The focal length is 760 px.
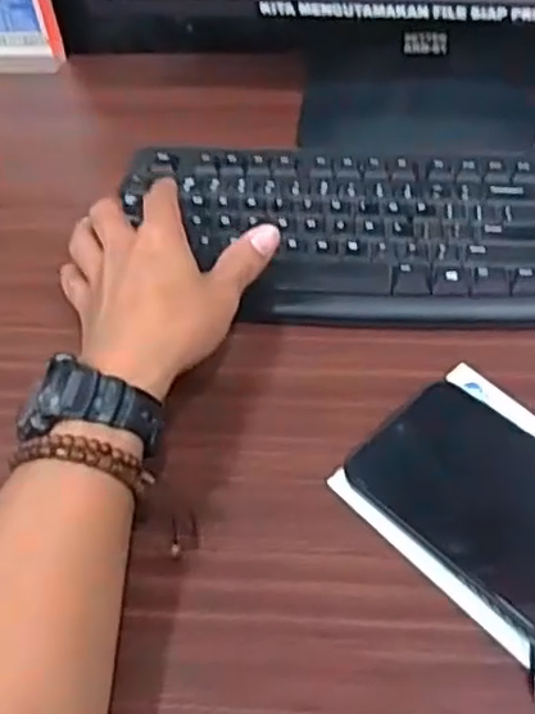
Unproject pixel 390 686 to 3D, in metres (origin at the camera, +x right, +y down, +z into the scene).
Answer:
(0.055, 0.145, 0.332)

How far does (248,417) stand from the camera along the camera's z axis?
0.428 meters

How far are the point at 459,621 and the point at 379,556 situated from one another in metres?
0.047

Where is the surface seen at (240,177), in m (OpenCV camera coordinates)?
(-0.017, -0.125, 0.526)

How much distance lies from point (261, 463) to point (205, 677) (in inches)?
4.29

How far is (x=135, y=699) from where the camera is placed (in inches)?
13.28

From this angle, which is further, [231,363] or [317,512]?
[231,363]

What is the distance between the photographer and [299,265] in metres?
0.471

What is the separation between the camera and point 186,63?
71.0cm

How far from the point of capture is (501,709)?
31.9 centimetres

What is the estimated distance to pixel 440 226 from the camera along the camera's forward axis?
0.475 meters

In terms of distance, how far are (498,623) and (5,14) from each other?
0.640 m

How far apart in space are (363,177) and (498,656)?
1.042 feet

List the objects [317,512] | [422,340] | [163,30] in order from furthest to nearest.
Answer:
1. [163,30]
2. [422,340]
3. [317,512]

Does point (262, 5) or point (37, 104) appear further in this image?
point (37, 104)

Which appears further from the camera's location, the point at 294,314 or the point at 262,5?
the point at 262,5

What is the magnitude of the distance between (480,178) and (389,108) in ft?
0.400

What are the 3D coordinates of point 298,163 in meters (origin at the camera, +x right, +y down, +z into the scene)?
(0.023, -0.136, 0.527)

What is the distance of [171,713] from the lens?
334 mm

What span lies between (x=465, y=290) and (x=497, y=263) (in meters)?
0.028

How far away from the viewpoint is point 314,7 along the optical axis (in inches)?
21.44

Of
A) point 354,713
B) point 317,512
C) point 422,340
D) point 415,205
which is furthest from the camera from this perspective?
point 415,205

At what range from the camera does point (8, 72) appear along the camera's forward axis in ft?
2.336
